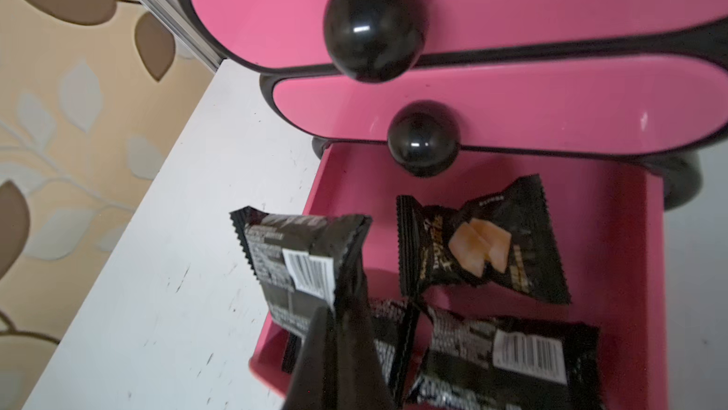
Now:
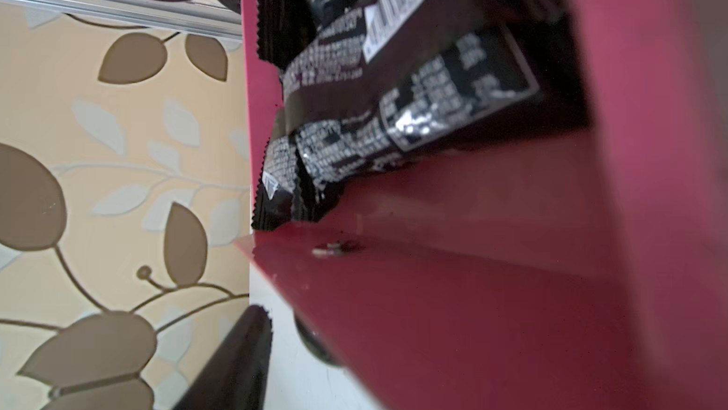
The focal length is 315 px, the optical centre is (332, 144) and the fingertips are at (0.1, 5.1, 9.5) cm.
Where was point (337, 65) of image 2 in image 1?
[476, 352]
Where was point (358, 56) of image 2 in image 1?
[486, 353]
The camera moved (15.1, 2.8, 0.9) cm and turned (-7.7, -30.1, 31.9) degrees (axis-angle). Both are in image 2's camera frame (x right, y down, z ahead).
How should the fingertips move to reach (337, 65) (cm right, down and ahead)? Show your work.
In image 1: (476, 352)
Lens distortion: small
With the camera's turn undone = (476, 352) rotated by (7.7, 30.1, -31.9) degrees = (906, 186)
Disparity in x = 906 - 337 = 569 px
Pixels from centre = 906 - 332 = 574 px
Depth = (focal length · move right - pixels from centre · move ahead) / disparity = (315 · 15.1 - 574 · 0.9) / 569 = (4756.5 - 516.6) / 569 = 4239.9 / 569 = 7.5 cm
Right of the camera = (x - centre x) · depth / focal length = (337 - 332) · 7.5 / 315 = 0.1 cm
Down from the camera = (y - centre y) · depth / focal length = (65 - 144) · 7.5 / 315 = -1.9 cm
Offset = (right, down, depth) - fingertips = (0.1, -1.9, 7.5) - (0.1, 5.1, 9.5) = (0.0, -7.0, -2.0) cm
Would the fingertips close on that exact spot? no
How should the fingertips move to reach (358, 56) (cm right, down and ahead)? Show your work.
In image 1: (486, 353)
Lens distortion: small
With the camera's turn undone = (486, 353) rotated by (7.7, 30.1, -31.9) degrees = (935, 181)
Disparity in x = 935 - 358 = 577 px
Pixels from centre = 935 - 332 = 603 px
Depth = (focal length · move right - pixels from centre · move ahead) / disparity = (315 · 15.1 - 603 · 0.9) / 577 = (4756.5 - 542.7) / 577 = 4213.8 / 577 = 7.3 cm
Right of the camera = (x - centre x) · depth / focal length = (358 - 332) · 7.3 / 315 = 0.6 cm
Down from the camera = (y - centre y) · depth / focal length = (56 - 144) · 7.3 / 315 = -2.0 cm
Offset = (right, down, depth) - fingertips = (0.6, -2.0, 7.3) - (0.1, 5.1, 9.5) = (0.5, -7.1, -2.2) cm
Would the fingertips close on that exact spot? no
